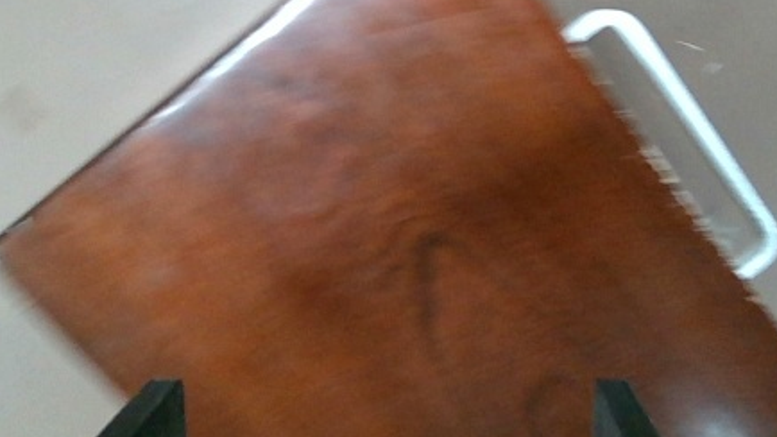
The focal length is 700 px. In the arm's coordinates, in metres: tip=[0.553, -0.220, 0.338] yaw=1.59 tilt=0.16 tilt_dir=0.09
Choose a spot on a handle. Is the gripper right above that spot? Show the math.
Handle: at (675, 145)
Where the gripper would land: (405, 202)
Gap right in the image ≈ 0.193 m
Gap up in the image ≈ -0.037 m, after correcting for the viewing angle (in raw pixels, the point is above the landing spot)
Image right, in the arm's axes = (cos(yaw), sin(yaw)) = (cos(1.59), sin(1.59)) = (-0.019, 1.000)
Image up, in the arm's axes = (-sin(yaw), cos(yaw)) = (-1.000, -0.019)
Move = gap right × image right + gap up × image up = 0.193 × (-0.019, 1.000) + (-0.037) × (-1.000, -0.019) = (0.033, 0.194) m
Target = tip + move = (0.553, -0.220) + (0.033, 0.194) = (0.586, -0.026) m
Length of the move = √(0.033² + 0.194²) = 0.197 m
Lined up (within 0.02 m)? 0.197 ≥ 0.02, so no
